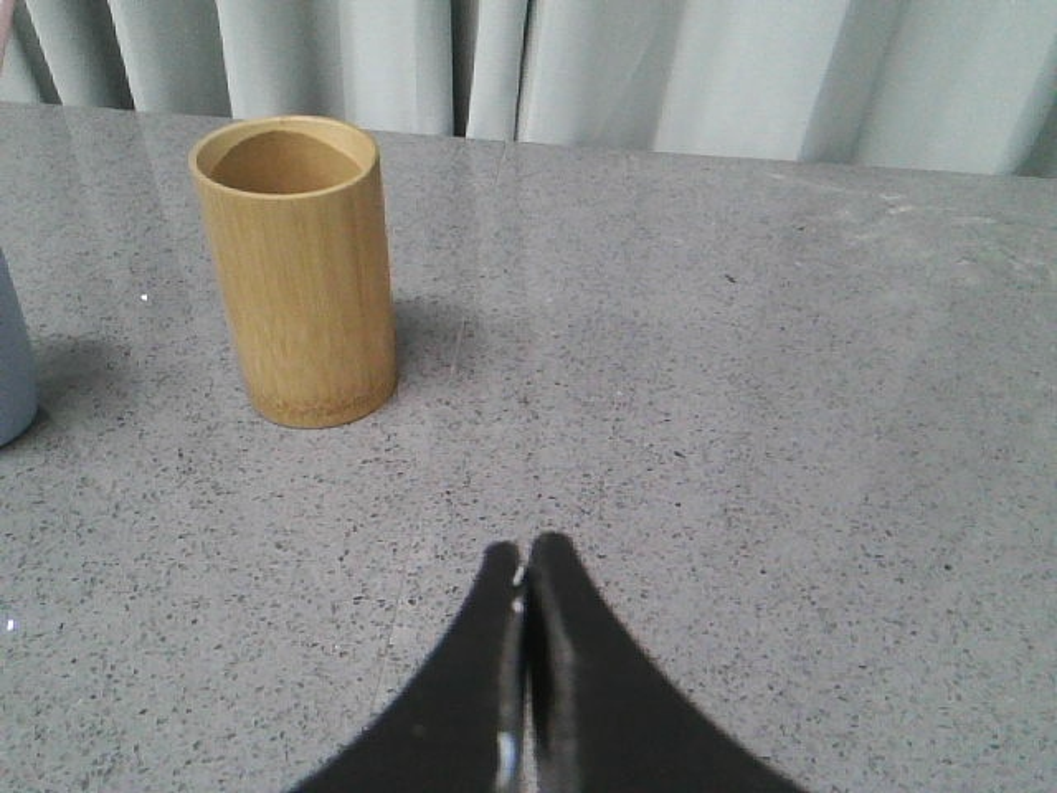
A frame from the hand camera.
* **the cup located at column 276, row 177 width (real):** 74 mm
